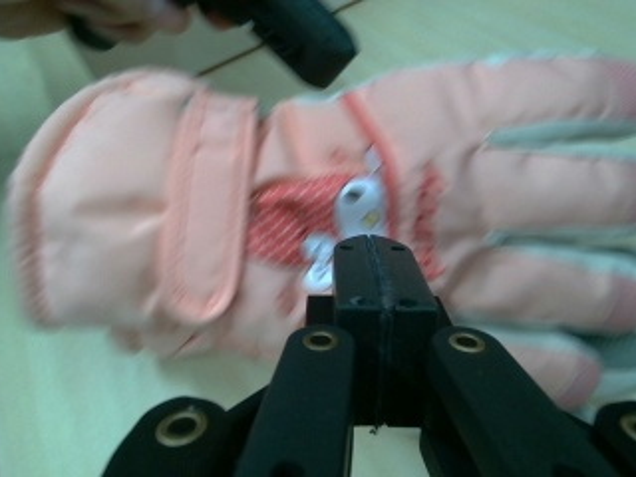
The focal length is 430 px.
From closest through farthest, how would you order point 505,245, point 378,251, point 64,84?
point 378,251 < point 505,245 < point 64,84

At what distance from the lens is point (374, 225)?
0.395ft

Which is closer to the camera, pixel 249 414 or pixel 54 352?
pixel 249 414

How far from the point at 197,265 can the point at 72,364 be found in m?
0.117

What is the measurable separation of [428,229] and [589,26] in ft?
0.872

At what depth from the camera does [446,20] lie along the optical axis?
0.318m

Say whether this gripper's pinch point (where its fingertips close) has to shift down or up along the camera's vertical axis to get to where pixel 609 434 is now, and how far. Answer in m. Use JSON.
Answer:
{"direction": "down", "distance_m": 0.019}

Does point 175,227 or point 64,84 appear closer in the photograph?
point 175,227

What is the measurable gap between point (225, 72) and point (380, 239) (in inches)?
10.23

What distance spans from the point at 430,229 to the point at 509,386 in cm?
6.6

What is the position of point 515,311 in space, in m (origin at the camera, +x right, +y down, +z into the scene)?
(0.054, 0.020, 0.117)

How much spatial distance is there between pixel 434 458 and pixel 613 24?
33.3cm

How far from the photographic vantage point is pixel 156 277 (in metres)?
0.139

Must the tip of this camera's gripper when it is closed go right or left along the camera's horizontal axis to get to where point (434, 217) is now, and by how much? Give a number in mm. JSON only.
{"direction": "right", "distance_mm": 24}

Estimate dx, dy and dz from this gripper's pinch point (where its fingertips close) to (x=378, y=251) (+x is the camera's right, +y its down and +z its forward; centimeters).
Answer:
(0.4, -0.3, -0.9)

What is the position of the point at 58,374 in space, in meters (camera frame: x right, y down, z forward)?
(-0.122, 0.064, 0.204)

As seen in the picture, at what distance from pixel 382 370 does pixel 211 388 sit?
130mm

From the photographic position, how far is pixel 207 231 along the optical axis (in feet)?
0.448

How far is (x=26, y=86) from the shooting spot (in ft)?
1.204

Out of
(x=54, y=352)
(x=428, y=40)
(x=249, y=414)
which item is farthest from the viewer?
(x=428, y=40)

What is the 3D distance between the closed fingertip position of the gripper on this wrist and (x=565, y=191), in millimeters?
67

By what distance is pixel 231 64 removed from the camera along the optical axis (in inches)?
13.05

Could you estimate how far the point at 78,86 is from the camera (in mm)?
352

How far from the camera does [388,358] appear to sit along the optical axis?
0.254ft

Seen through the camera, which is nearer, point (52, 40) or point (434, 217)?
point (434, 217)

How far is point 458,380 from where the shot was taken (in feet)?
0.202

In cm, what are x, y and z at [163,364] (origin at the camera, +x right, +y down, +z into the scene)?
(-7.0, 5.7, 19.7)
